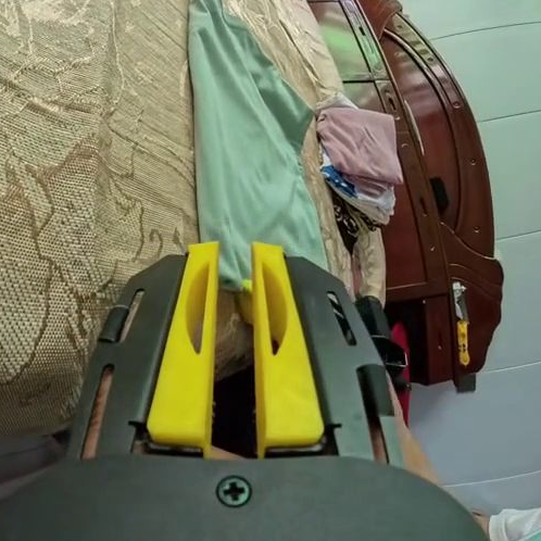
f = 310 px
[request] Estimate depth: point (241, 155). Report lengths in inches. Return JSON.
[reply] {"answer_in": 13.6}
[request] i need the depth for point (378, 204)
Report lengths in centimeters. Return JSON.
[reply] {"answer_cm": 94.1}
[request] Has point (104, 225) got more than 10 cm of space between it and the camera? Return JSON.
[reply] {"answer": true}
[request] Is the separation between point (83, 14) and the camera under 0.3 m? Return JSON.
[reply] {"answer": true}
